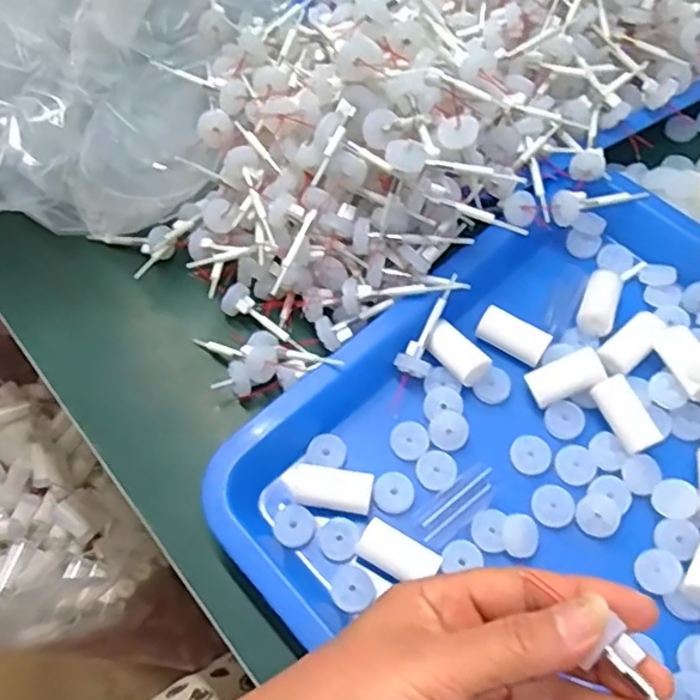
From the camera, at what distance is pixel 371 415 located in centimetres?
38.5

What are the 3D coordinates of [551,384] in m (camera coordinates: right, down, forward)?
(0.111, 0.019, 0.376)

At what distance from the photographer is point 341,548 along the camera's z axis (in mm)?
348

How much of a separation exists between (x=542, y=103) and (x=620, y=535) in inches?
10.51

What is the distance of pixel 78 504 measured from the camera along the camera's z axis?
71.4 cm

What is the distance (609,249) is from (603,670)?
280 millimetres

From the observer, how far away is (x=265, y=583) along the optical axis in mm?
333

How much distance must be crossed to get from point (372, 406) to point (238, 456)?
0.272 ft

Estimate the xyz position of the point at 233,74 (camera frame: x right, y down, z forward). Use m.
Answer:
(-0.073, -0.174, 0.426)

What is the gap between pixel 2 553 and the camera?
0.698 metres

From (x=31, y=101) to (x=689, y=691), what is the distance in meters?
0.469

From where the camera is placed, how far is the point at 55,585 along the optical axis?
0.671 m

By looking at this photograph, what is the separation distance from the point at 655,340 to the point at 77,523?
0.592 m

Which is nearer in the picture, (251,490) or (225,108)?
(251,490)

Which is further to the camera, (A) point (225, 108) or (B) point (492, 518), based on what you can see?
(A) point (225, 108)

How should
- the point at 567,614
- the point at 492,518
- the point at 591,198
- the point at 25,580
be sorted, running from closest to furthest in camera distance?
the point at 567,614 → the point at 492,518 → the point at 591,198 → the point at 25,580

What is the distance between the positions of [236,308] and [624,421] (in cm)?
23.1

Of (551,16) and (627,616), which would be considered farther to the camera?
(551,16)

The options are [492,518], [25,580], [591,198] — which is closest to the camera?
[492,518]

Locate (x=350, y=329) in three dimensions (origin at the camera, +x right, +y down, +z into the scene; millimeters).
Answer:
(0, -12, 397)

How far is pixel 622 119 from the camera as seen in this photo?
0.434m

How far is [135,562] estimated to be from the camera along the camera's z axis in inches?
27.30

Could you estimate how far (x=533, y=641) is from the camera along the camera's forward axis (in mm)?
212
